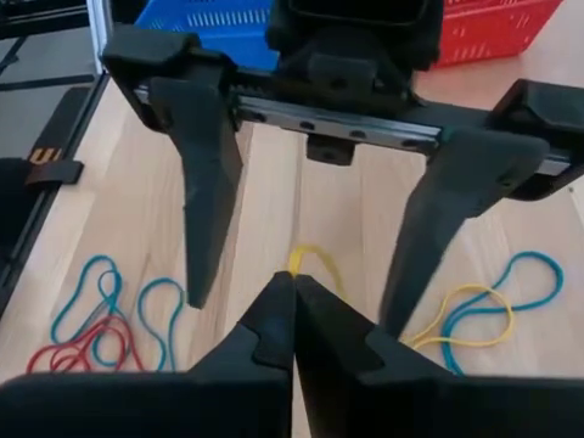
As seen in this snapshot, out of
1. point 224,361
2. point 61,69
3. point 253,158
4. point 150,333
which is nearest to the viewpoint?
point 224,361

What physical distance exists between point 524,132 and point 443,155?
0.03 m

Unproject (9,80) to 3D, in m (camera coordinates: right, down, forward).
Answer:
(-1.535, -0.750, 2.002)

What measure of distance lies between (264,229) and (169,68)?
175 millimetres

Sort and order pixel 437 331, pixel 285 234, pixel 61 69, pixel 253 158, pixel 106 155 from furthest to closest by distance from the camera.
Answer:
pixel 61 69 > pixel 106 155 > pixel 253 158 > pixel 285 234 > pixel 437 331

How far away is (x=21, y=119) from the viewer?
1794 mm

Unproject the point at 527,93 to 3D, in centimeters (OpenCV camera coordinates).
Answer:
(7.5, -4.0, 13.2)

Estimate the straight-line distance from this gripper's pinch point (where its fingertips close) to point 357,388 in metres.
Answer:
0.05

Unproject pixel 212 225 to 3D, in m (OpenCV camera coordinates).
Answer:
(-0.029, 0.002, 0.139)

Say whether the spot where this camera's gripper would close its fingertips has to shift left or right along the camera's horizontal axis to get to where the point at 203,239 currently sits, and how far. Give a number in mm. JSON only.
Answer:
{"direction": "left", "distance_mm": 33}

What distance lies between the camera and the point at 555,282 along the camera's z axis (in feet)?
0.84

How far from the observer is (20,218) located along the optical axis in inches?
13.55

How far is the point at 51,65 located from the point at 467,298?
243.7 cm

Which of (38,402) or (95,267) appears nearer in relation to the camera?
(38,402)

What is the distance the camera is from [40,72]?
2007mm

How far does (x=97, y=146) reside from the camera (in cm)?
38.1

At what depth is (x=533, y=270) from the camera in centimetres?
26.1

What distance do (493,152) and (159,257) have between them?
0.24m

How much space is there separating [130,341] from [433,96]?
31.6cm

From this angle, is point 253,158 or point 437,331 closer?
point 437,331

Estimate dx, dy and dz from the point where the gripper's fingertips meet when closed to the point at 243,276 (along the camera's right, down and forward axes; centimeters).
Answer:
(-3.7, 2.3, 17.4)

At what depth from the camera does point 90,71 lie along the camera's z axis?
76.10 inches

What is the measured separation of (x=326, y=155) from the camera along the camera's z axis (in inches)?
6.89

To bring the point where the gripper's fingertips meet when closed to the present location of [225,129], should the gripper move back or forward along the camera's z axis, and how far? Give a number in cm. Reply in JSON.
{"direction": "forward", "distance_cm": 3.8}

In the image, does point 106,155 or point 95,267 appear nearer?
point 95,267

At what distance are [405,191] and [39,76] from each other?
2.34m

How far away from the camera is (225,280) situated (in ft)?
0.93
